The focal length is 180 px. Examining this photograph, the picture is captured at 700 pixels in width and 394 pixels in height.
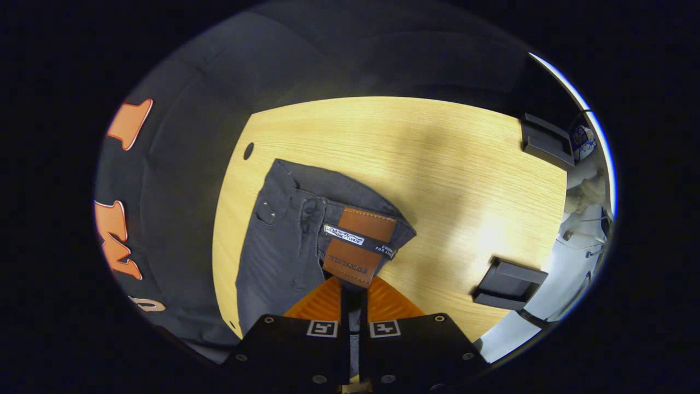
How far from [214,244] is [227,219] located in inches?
7.22

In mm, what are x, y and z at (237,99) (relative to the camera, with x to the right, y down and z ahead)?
(-336, -342, 351)

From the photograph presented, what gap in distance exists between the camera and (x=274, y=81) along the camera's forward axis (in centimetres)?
41.1

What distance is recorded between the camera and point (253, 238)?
1.027 ft

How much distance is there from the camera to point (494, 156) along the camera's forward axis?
0.144 meters

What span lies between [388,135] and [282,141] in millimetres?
231

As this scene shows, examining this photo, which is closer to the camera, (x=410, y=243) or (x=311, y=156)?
(x=410, y=243)

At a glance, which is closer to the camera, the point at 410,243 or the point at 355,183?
the point at 410,243

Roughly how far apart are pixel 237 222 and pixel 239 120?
0.349 metres

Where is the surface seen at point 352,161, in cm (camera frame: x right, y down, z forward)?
(0.2, -6.2, 23.8)

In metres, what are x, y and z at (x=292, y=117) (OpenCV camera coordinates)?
(-0.129, -0.209, 0.333)

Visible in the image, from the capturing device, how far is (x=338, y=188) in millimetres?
228

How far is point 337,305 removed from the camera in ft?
0.286

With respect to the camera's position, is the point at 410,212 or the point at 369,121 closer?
the point at 410,212

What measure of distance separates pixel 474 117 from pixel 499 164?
7.7 cm

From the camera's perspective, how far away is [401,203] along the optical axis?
0.195 m

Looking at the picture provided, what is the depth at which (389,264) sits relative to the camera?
187 mm

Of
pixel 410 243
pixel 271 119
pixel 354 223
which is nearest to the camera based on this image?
pixel 354 223

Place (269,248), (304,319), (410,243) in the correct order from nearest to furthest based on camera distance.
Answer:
(304,319) < (410,243) < (269,248)

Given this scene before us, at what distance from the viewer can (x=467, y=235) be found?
0.151m

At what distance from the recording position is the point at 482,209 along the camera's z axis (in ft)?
0.483

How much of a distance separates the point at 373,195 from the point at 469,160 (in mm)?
123

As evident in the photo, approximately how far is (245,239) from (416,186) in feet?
1.181
